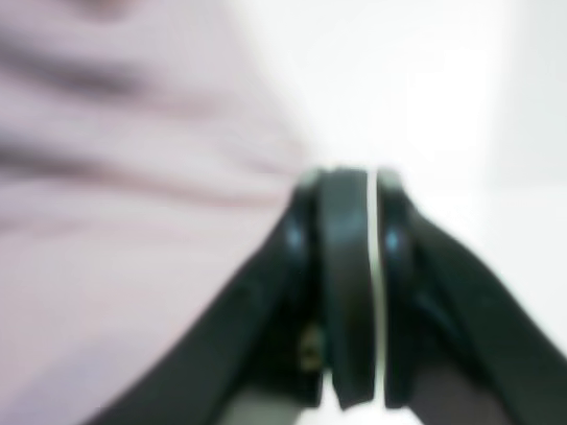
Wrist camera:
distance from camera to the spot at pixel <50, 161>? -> 21.7 cm
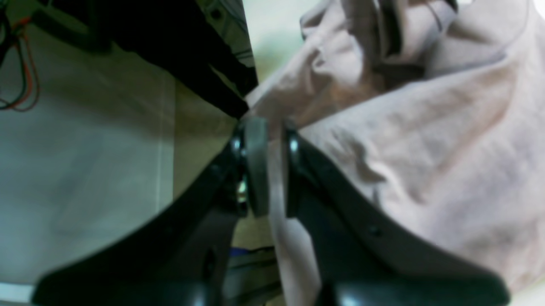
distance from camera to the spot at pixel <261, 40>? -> 25.8 cm
